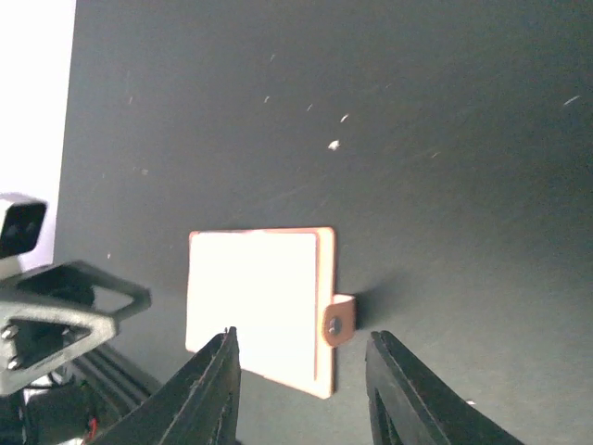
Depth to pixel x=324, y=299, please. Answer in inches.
8.9 in, roughly.

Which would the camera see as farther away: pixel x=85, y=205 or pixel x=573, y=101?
Looks like pixel x=85, y=205.

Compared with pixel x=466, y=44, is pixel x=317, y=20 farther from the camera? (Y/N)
Y.

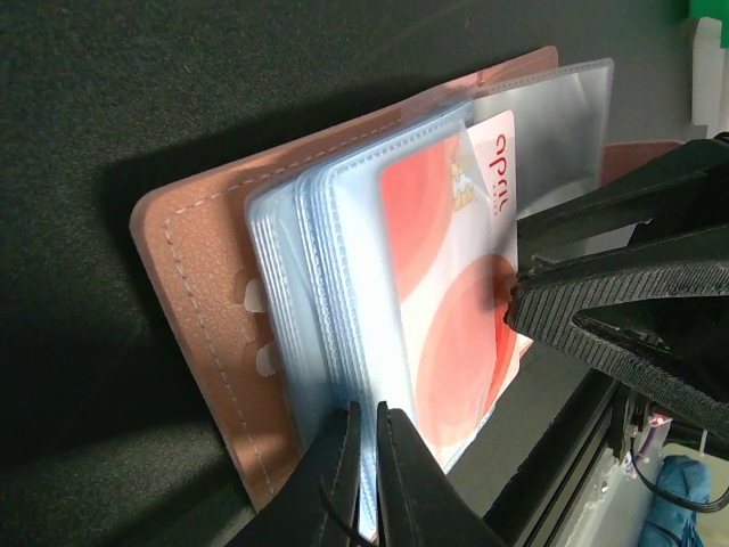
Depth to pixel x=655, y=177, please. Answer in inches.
5.1 in, roughly.

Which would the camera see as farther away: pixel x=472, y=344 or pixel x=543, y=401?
Looks like pixel x=543, y=401.

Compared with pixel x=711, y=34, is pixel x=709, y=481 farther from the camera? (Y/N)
Y.

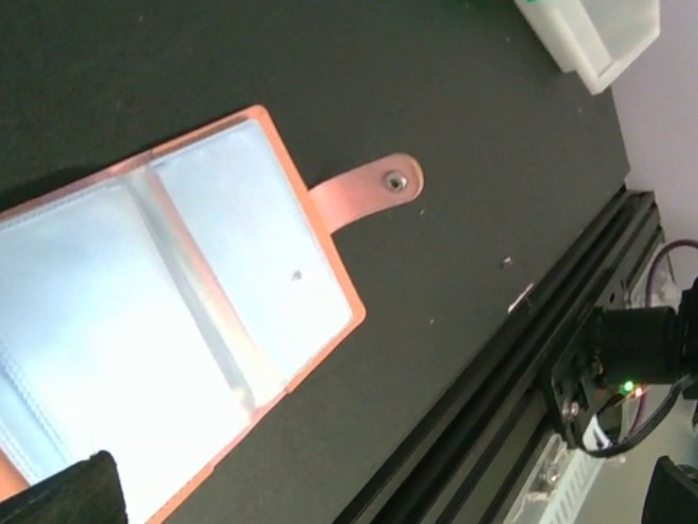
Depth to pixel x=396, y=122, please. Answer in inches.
12.2 in, roughly.

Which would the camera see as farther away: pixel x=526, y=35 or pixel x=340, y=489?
Looks like pixel x=526, y=35.

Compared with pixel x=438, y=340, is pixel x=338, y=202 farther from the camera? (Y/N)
N.

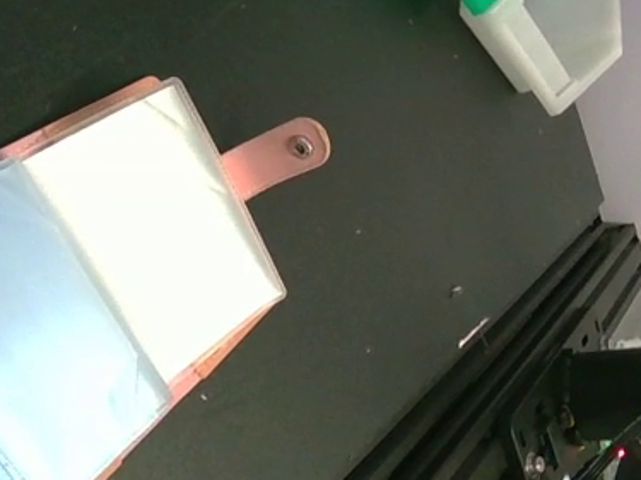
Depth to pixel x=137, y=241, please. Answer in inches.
9.1 in, roughly.

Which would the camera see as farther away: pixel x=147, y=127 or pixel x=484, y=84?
Looks like pixel x=484, y=84.

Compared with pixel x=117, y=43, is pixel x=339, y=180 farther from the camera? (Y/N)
Y.

